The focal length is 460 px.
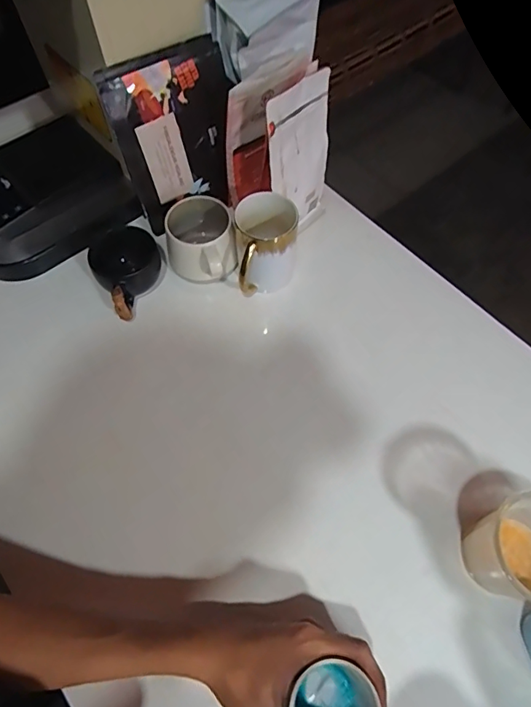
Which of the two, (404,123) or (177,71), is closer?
(177,71)

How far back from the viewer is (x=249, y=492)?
1.571 ft

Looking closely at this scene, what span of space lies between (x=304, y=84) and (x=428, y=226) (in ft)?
4.692

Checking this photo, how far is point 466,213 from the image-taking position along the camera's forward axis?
174.4cm

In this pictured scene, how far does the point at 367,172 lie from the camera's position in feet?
5.967

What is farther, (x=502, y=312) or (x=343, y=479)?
(x=502, y=312)

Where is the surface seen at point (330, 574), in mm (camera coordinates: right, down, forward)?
(62, 208, 432)

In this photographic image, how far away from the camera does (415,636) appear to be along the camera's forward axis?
403mm

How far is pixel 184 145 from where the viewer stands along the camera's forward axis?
1.746ft

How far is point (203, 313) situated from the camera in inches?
21.88

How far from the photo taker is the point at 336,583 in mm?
428

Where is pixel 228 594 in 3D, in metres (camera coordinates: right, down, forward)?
(-0.033, 0.220, 0.417)

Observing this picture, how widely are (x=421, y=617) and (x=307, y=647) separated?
12.9cm

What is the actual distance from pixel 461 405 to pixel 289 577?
277 mm

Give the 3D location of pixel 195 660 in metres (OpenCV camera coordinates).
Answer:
(-0.053, 0.233, 0.348)

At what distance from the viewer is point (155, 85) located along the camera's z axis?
1.575ft

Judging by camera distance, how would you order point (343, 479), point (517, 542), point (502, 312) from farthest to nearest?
point (502, 312)
point (343, 479)
point (517, 542)

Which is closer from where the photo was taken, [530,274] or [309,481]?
[309,481]

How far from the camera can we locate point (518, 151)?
1.683m

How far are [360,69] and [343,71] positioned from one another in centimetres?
6.9

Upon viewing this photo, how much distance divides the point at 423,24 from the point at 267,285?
4.863 feet

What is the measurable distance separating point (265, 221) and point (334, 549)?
0.367m

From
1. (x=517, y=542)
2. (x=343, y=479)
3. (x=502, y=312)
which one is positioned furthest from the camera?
(x=502, y=312)
